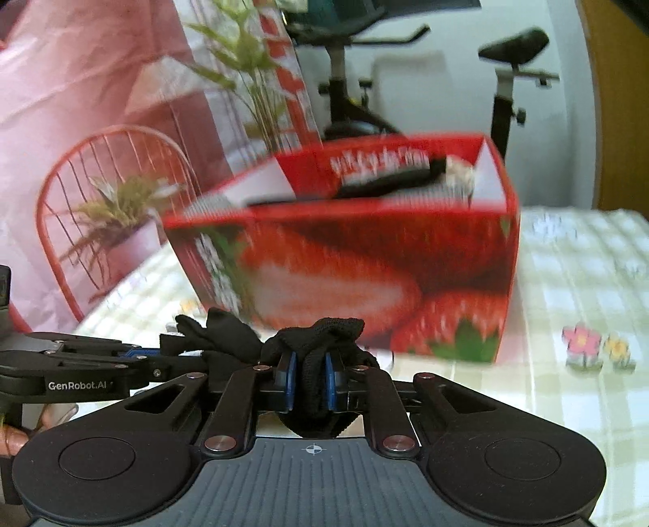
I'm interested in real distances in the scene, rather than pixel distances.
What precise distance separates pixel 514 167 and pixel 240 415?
1.301 meters

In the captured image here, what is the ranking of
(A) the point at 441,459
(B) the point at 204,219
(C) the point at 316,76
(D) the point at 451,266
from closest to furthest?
(A) the point at 441,459, (D) the point at 451,266, (B) the point at 204,219, (C) the point at 316,76

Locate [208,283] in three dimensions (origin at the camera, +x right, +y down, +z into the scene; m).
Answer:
(-0.105, 0.000, 0.299)

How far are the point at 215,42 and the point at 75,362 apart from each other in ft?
2.835

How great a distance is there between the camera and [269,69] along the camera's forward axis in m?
0.760

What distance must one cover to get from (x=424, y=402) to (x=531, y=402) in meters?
0.157

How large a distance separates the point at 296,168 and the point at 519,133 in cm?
100.6

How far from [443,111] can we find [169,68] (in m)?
0.996

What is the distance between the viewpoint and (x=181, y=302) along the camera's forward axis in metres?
0.402

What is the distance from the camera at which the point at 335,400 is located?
0.288ft

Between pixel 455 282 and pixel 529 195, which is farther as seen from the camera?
pixel 529 195

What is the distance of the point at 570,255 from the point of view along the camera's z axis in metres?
0.258

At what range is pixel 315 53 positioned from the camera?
101.6 centimetres

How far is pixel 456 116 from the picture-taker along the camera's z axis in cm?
96.8

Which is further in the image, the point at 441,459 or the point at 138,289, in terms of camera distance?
the point at 138,289

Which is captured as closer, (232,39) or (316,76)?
(232,39)

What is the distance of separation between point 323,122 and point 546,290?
1.071 metres

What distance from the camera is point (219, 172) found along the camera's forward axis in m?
0.744

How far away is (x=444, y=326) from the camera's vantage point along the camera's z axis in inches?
7.65

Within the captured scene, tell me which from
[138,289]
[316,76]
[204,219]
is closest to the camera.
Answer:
[204,219]

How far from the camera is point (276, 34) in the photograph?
0.730 m

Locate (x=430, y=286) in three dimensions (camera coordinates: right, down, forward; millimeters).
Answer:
(75, 1, 180)

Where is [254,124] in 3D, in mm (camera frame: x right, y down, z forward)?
(-163, -466, 785)
